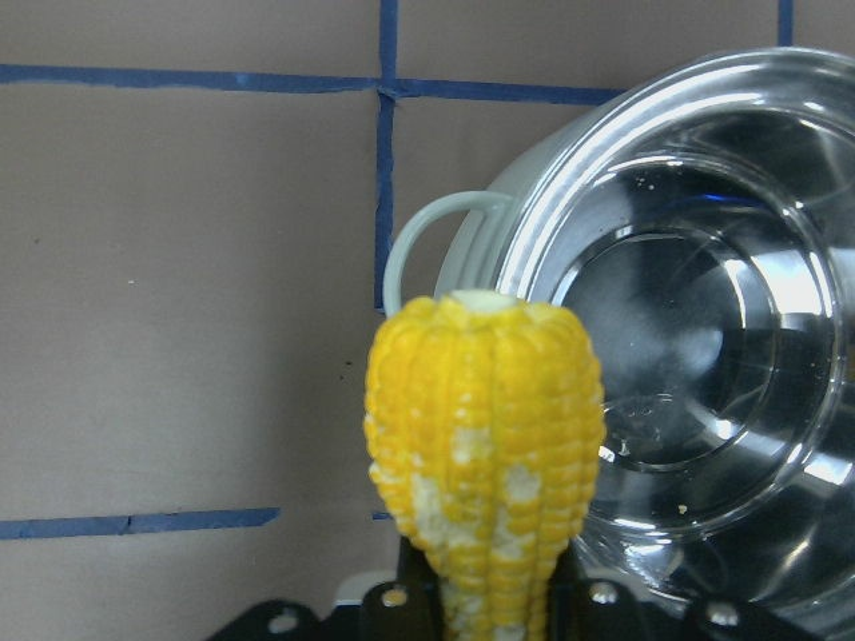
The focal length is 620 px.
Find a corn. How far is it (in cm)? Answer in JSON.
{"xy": [486, 441], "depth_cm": 12.1}
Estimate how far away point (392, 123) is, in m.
0.345
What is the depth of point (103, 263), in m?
0.329
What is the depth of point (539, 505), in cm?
12.6
